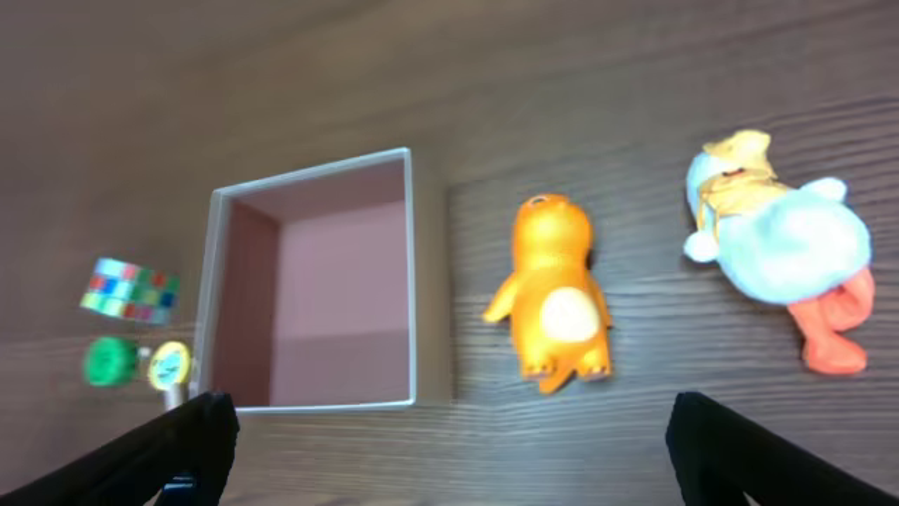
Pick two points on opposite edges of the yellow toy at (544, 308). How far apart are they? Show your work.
Real span: about 13.8 cm
Edge pixels: (523, 204), (561, 386)
Span in pixels = sqrt((561 - 523)^2 + (386 - 204)^2) = 186 px
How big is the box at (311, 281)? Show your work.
Real span: about 21.4 cm
Edge pixels: (201, 287), (447, 275)
Span in pixels = sqrt((447 - 201)^2 + (287 - 275)^2) = 246 px
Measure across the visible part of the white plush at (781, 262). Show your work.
Real span: about 6.3 cm
Edge pixels: (767, 205), (791, 302)
Span in pixels = sqrt((791 - 767)^2 + (302 - 205)^2) = 100 px
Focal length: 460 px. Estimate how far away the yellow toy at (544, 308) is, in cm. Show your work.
Distance = focal length * real span / span in pixels = 460 * 13.8 / 186 = 34.1 cm
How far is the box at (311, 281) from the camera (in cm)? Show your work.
Distance = focal length * real span / span in pixels = 460 * 21.4 / 246 = 40.0 cm
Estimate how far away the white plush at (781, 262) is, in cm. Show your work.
Distance = focal length * real span / span in pixels = 460 * 6.3 / 100 = 29.0 cm
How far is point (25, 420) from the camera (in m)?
0.54
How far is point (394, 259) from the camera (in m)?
0.44
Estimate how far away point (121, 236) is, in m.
0.57
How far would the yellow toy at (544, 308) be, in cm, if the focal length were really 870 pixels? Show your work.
Distance = focal length * real span / span in pixels = 870 * 13.8 / 186 = 64.5 cm
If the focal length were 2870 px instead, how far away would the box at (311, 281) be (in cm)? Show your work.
Distance = focal length * real span / span in pixels = 2870 * 21.4 / 246 = 249.7 cm
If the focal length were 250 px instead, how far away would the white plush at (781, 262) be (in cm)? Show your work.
Distance = focal length * real span / span in pixels = 250 * 6.3 / 100 = 15.8 cm
